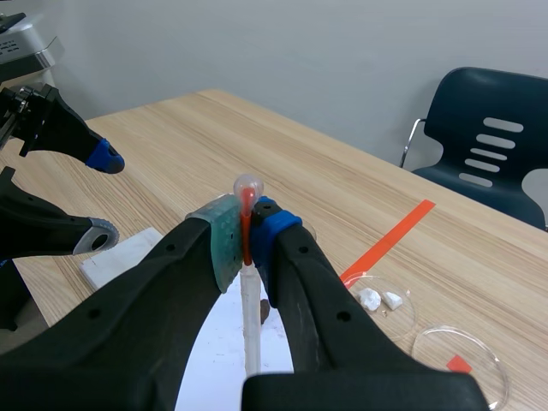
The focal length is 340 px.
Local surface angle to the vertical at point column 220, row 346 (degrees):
89
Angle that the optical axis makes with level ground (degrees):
37
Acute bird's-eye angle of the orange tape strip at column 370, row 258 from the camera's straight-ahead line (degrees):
44
